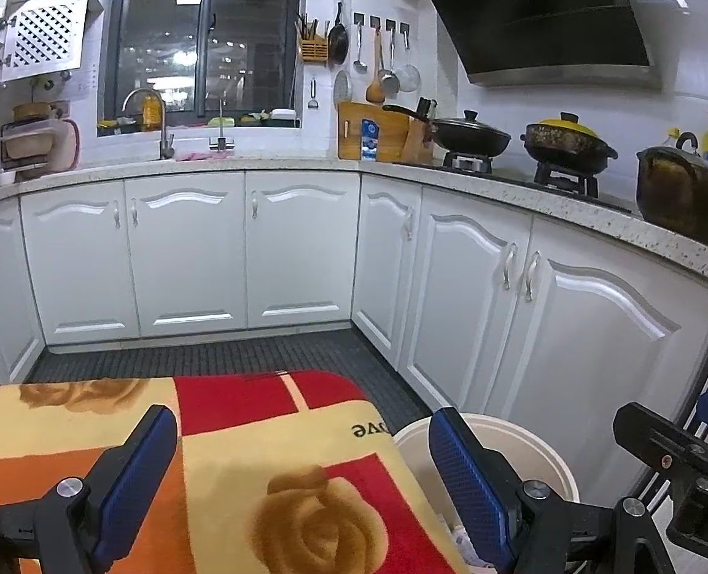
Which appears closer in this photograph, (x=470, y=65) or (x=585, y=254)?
(x=585, y=254)

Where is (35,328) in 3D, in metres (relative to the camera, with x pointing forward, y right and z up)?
(1.116, -1.266, -0.142)

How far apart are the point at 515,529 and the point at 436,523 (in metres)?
0.24

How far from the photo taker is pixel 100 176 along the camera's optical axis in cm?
109.3

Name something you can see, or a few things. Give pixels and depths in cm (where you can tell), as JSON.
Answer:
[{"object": "window", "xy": [207, 49]}, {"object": "rose-patterned red-and-yellow blanket", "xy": [247, 469], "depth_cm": 29.7}, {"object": "range hood", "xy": [541, 3]}]

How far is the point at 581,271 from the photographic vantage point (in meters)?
0.62

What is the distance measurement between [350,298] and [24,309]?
4.532ft

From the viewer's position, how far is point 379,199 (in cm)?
136.4

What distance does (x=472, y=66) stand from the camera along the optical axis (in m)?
1.37

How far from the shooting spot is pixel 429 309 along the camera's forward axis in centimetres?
113.1

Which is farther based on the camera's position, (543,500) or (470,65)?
(470,65)

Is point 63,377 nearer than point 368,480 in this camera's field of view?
No

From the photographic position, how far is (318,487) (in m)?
0.29

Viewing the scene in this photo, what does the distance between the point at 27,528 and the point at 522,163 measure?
1.61 metres

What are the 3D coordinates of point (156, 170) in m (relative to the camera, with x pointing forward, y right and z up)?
(1.176, -0.687, 0.435)

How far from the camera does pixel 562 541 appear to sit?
2.26 inches

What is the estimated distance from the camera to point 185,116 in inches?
67.97

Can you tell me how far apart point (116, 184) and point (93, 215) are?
0.15m
